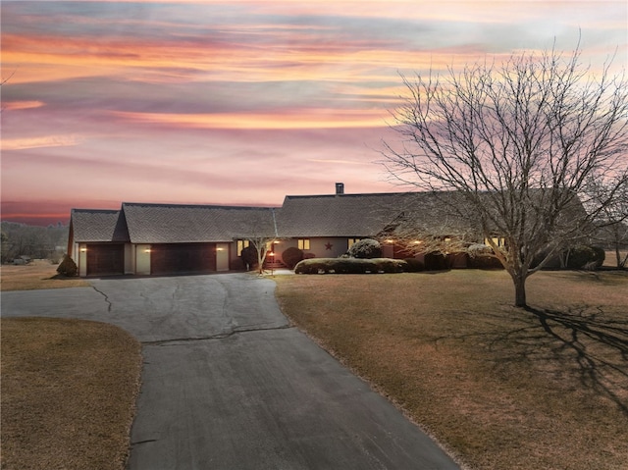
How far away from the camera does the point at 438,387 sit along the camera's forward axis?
33.2 ft

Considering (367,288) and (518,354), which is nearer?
(518,354)

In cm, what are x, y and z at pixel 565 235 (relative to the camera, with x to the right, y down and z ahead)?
(981, 4, 1581)

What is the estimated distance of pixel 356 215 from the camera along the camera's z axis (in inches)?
1597

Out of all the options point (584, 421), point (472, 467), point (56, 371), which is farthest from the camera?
point (56, 371)

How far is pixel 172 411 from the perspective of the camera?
8828 mm

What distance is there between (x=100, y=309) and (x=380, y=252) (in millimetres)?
21530

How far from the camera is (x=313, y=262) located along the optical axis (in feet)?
104

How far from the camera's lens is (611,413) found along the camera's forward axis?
8680mm

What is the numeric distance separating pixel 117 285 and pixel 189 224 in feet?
40.6

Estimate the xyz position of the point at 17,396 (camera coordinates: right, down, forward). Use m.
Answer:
(-6.70, 3.65, 9.15)

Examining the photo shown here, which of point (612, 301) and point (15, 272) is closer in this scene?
point (612, 301)

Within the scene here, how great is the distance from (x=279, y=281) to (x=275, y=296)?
5.98 meters

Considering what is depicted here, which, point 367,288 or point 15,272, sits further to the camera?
point 15,272

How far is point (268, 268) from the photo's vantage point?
124ft

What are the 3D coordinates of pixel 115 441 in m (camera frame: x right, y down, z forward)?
(-3.69, 3.83, 7.54)

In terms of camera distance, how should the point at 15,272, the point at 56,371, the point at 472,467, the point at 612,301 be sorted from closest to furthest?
the point at 472,467 < the point at 56,371 < the point at 612,301 < the point at 15,272

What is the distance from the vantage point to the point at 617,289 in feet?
75.1

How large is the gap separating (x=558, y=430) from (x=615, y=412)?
69.7 inches

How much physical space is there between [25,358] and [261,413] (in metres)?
7.70

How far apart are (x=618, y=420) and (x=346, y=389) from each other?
574 centimetres

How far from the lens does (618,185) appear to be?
14.7 m

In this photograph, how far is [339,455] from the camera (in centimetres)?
718
